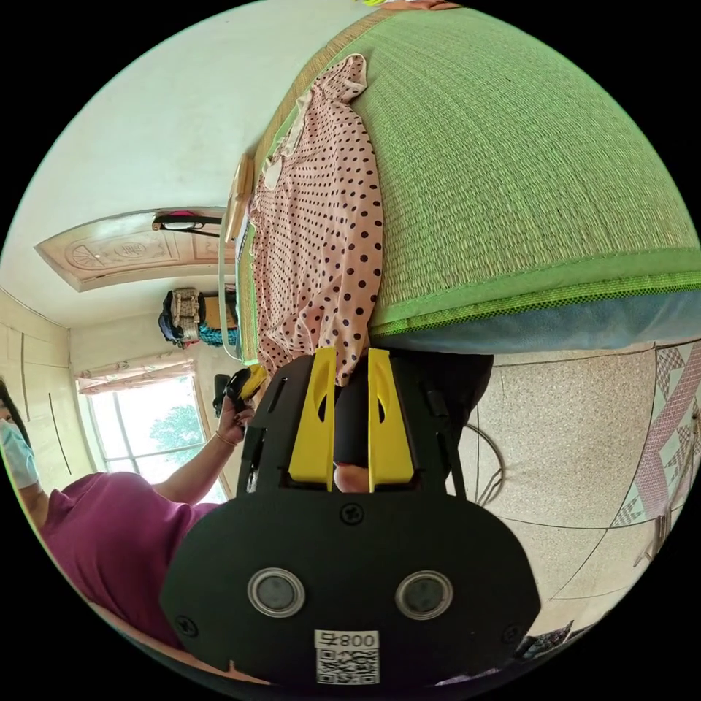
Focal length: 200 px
Prompt: Distance of the surface at column 200, row 414 from the lens, in inches? Leave out the unit.
Response: 108.6

Prompt: Quick one: depth of the surface at column 485, row 419, in inches? Leave out the unit.
Response: 24.0

Prompt: Please report the distance between the lens and the surface at column 208, row 317. (in inches) Leave out the unit.
Response: 85.6

